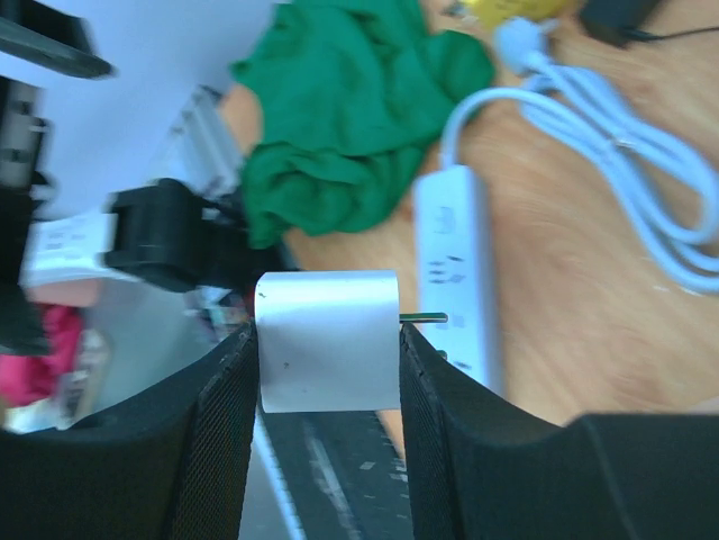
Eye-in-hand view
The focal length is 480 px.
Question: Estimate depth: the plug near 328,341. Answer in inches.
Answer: 5.5

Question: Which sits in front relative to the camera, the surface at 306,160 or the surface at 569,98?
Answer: surface at 569,98

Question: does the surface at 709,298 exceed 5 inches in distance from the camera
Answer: yes

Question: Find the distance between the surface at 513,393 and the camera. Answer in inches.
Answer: 12.2

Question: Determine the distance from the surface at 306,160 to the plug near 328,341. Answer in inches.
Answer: 11.7

